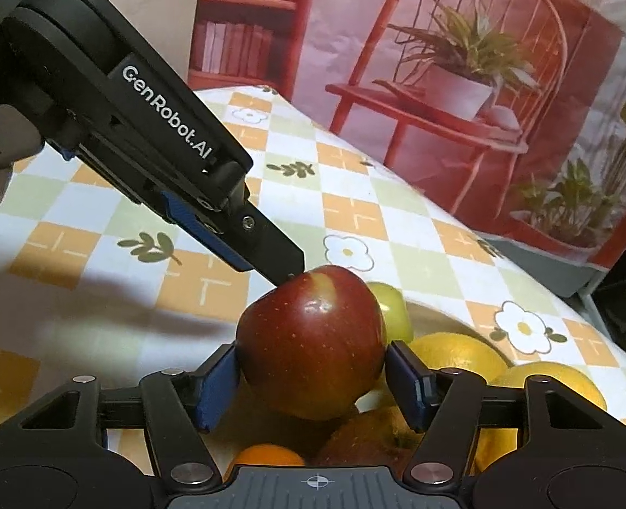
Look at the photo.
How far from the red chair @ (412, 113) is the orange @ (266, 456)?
About 76.0 centimetres
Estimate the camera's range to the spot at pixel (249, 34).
About 67.5 centimetres
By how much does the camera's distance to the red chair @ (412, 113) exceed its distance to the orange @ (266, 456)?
About 62.9 centimetres
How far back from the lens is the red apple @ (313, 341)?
About 12.3 centimetres
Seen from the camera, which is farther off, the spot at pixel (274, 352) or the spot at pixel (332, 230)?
The spot at pixel (332, 230)
